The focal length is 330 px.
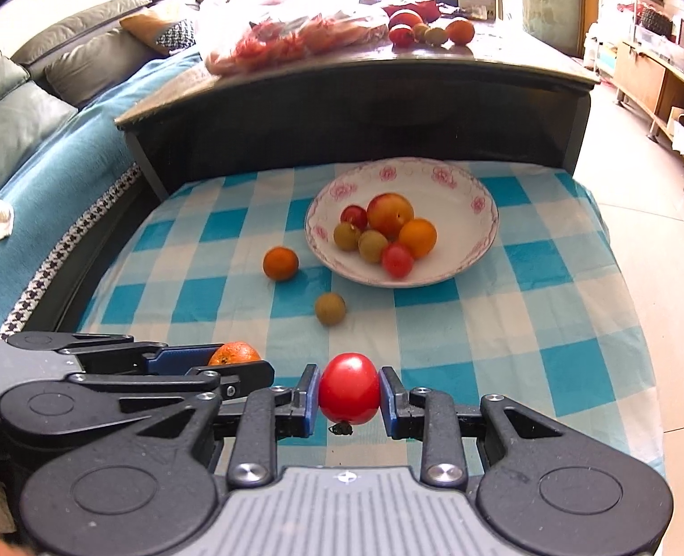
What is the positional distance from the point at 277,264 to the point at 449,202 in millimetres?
186

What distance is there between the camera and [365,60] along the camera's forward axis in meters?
0.293

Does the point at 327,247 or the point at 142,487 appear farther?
the point at 327,247

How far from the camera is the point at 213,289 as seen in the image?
327 millimetres

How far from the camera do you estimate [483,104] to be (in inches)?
12.48

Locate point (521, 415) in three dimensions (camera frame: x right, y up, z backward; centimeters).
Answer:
(4.8, -3.6, -7.4)

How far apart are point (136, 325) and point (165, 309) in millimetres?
41

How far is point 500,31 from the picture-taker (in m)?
0.404

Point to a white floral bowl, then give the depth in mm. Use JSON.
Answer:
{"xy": [469, 196], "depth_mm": 316}

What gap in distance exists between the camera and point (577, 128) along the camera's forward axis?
0.300 meters

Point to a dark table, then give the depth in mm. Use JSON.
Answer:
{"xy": [344, 93], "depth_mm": 337}

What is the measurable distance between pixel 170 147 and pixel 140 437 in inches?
19.19

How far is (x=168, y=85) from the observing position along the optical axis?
1.475ft

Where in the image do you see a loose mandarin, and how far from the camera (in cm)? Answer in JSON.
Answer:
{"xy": [281, 263], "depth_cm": 30.1}

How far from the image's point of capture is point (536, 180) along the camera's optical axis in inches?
13.53

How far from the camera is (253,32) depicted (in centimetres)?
30.7

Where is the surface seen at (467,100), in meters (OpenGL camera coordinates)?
(0.139, 0.201, -0.318)

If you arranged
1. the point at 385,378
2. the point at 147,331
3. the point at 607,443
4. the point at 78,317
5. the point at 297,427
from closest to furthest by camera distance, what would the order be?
the point at 297,427 < the point at 385,378 < the point at 607,443 < the point at 147,331 < the point at 78,317

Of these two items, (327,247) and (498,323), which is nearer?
(498,323)

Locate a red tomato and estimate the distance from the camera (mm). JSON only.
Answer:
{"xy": [349, 388], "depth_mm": 126}

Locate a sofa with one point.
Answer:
(39,75)

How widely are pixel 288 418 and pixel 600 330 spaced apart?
260mm

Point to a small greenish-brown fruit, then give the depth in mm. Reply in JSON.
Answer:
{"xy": [330, 309], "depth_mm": 268}
